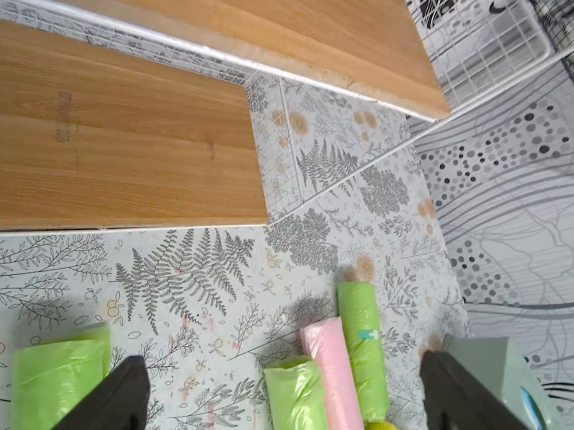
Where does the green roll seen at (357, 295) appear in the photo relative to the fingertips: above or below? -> above
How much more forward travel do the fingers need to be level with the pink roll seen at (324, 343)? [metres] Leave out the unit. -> 0.195
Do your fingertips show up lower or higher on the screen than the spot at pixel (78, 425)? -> higher
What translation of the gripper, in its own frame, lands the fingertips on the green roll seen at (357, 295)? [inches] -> 3.9 right, then 9.4 down, then 10.4 forward
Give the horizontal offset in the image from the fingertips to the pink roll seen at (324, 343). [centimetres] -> 4.7 right
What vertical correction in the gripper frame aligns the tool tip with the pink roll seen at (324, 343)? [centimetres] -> 23.9 down
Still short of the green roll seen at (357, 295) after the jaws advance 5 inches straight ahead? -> yes
